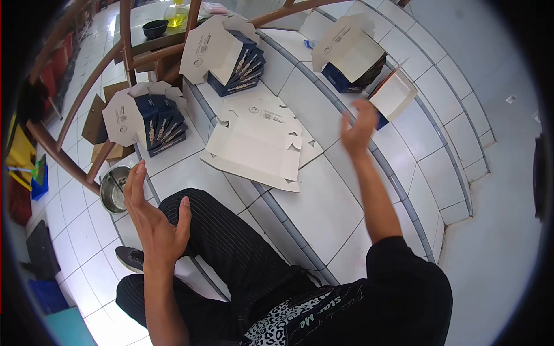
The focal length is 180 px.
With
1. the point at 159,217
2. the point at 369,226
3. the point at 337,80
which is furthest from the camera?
the point at 337,80

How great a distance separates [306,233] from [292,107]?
0.474m

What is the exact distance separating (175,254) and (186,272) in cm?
54.0

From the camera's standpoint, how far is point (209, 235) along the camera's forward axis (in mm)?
385

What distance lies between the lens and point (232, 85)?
552 mm

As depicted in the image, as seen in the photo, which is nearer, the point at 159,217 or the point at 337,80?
the point at 159,217

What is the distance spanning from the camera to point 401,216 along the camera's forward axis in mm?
498

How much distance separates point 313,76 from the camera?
1.741 ft

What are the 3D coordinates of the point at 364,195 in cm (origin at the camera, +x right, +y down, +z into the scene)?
(21.2, 4.5, 39.1)

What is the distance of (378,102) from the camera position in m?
0.492

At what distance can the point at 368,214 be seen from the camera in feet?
1.241

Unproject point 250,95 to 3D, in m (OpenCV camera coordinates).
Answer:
(-0.100, -0.314, 0.623)

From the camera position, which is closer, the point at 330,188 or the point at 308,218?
the point at 308,218

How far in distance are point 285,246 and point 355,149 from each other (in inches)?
16.88

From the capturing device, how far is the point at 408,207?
47.9 centimetres

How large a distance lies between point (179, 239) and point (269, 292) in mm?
290

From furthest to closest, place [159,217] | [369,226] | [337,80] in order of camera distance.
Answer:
[337,80]
[369,226]
[159,217]

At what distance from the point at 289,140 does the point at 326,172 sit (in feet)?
0.590

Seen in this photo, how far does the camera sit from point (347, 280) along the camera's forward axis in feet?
1.564

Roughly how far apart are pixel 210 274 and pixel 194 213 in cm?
27.2

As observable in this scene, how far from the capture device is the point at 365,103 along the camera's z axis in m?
0.352

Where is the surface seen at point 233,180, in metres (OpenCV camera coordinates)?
(-0.162, 0.013, 0.644)
